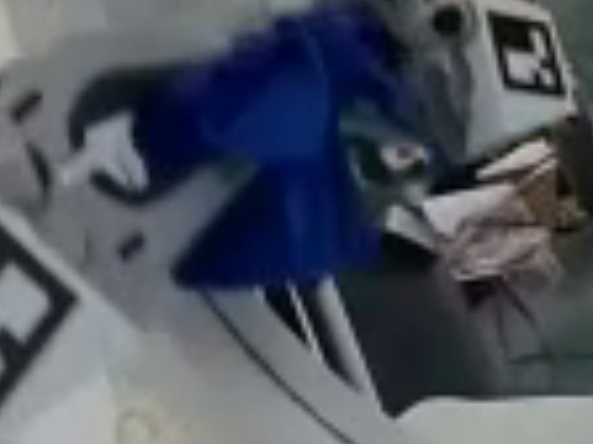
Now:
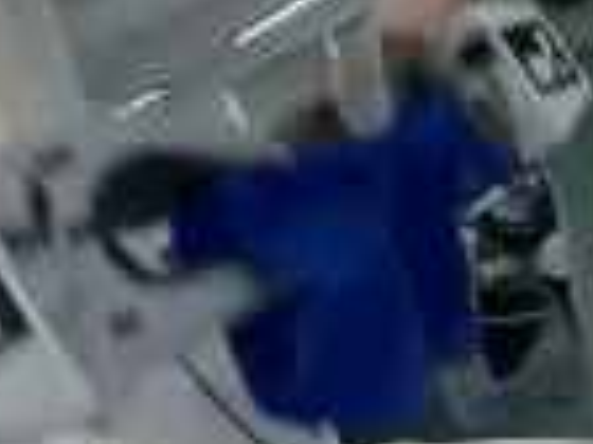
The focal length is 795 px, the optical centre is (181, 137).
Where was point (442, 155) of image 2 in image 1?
moved
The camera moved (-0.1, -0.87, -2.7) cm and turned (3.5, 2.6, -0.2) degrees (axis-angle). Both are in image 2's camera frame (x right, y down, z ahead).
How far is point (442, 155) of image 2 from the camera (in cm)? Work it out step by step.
Match in image 1: it moved, so can't triangulate
Depth by eye ≈ 29.8 cm
